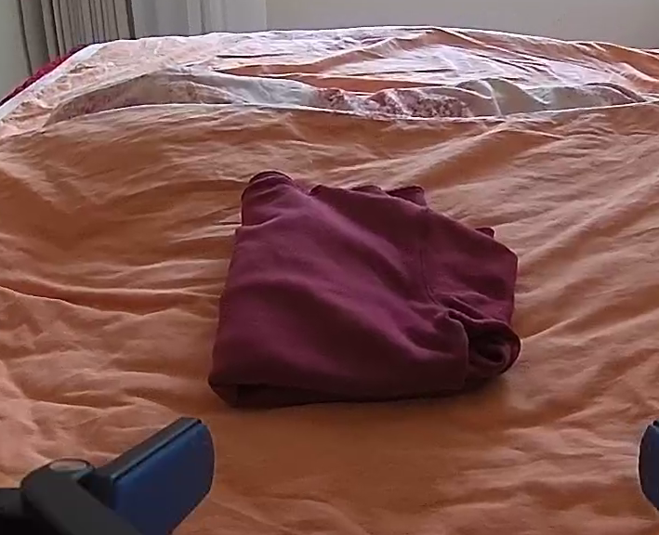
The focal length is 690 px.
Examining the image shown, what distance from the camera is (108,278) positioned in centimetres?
66.4

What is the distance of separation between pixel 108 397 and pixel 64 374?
5.6cm

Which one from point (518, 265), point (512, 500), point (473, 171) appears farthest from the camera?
point (473, 171)

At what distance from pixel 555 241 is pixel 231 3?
2.390 m

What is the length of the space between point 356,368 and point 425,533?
0.137m

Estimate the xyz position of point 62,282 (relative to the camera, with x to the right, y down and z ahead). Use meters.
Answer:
(-0.270, 0.015, 0.663)

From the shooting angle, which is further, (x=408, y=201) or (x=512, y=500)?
(x=408, y=201)

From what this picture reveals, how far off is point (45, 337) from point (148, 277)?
11.7 cm

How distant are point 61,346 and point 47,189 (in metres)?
0.240

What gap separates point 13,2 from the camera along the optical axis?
2.693 meters

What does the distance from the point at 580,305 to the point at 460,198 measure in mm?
201

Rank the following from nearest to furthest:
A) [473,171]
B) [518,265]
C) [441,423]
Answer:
[441,423] < [518,265] < [473,171]

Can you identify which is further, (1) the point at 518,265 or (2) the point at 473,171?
(2) the point at 473,171

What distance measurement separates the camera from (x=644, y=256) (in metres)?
0.640

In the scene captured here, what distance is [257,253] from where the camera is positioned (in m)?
0.597

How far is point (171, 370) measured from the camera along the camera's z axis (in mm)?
558

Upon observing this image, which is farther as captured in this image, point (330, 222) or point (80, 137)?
point (80, 137)

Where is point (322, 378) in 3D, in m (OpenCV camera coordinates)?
(-0.006, 0.081, 0.503)

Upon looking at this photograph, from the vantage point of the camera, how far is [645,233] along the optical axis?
66.8 cm

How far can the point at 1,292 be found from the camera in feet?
2.120

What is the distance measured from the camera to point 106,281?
661 mm

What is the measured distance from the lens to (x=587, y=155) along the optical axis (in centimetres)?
80.5

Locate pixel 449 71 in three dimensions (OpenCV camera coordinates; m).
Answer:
(0.243, -0.410, 1.391)
